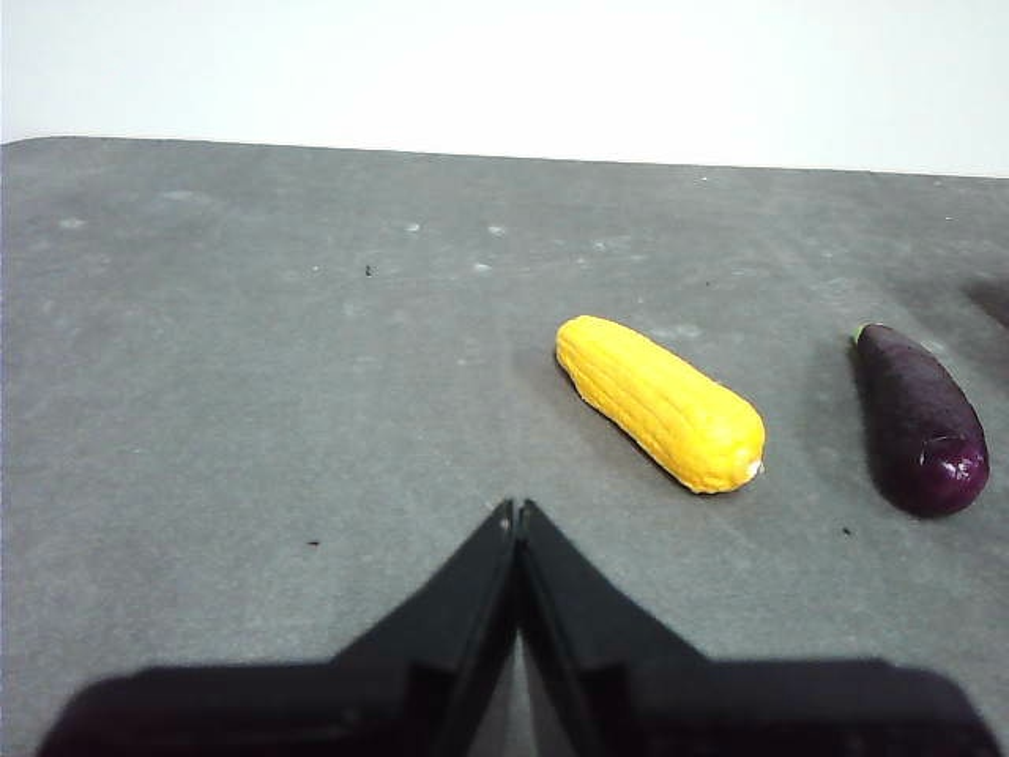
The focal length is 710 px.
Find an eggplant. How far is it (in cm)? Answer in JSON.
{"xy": [923, 418], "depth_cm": 31.8}
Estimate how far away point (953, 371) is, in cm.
42.2
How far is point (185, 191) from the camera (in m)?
0.558
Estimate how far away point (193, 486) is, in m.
0.293
